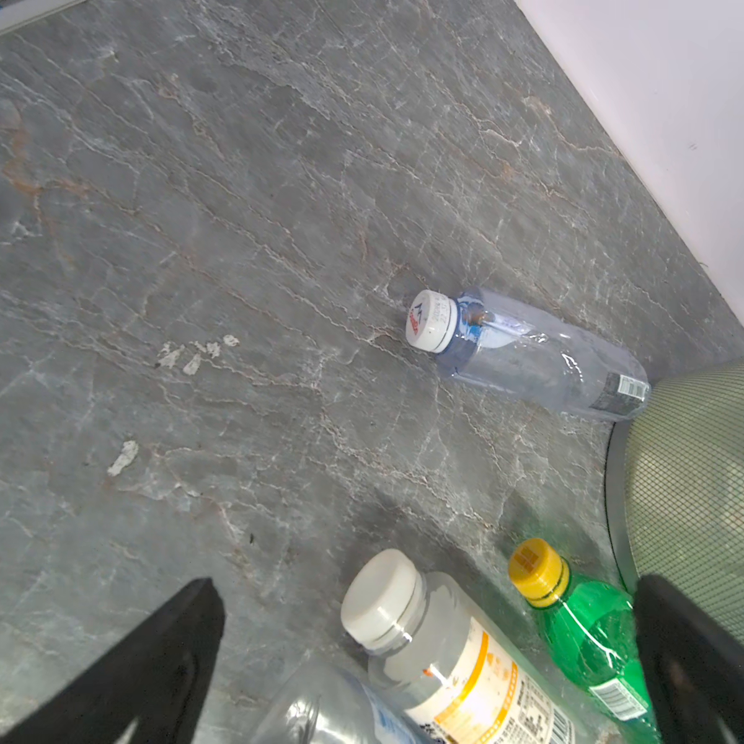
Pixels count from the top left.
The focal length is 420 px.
If this photo were turned upside down, which would then appear lower in it: the orange-and-white label @ (x=491, y=706) or the yellow cap @ (x=540, y=575)?
The yellow cap
The orange-and-white label @ (x=491, y=706) should sit in the middle of the final image. Adding canvas is not allowed, only trimming: which side, right or left?
Left
If the white-capped bottle @ (x=499, y=345) rested centered on top of the yellow cap @ (x=540, y=575), would it hide the yellow cap @ (x=540, y=575) from a camera looking straight down?
Yes
If the robot kept only the left half of the image, would the green yellow-capped bottle @ (x=581, y=608) still be visible?
No
